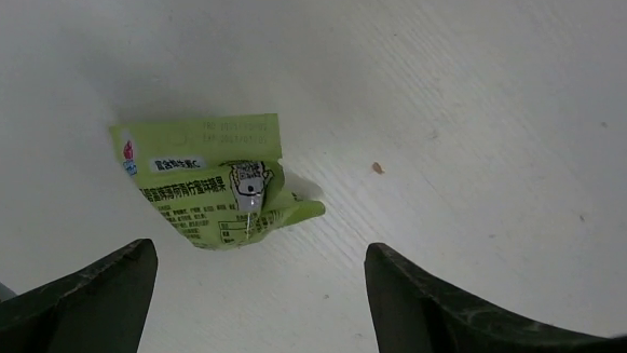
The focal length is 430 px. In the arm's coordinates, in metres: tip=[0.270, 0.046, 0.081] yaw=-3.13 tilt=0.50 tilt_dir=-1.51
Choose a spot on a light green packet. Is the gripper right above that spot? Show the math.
Light green packet: at (210, 173)
Where the gripper would land: (263, 214)
Error right in the image ≈ -0.023 m
Error up in the image ≈ 0.016 m
Image right, in the arm's axes = (cos(yaw), sin(yaw)) = (cos(-3.13), sin(-3.13)) = (-1.000, -0.012)
Image up, in the arm's axes = (-sin(yaw), cos(yaw)) = (0.012, -1.000)
Move = error right × image right + error up × image up = -0.023 × (-1.000, -0.012) + 0.016 × (0.012, -1.000) = (0.023, -0.016) m
New position = tip + move = (0.270, 0.046) + (0.023, -0.016) = (0.293, 0.030) m
Length of the move = √(0.023² + (-0.016)²) = 0.028 m
Lined up (within 0.02 m)? 0.028 ≥ 0.02, so no
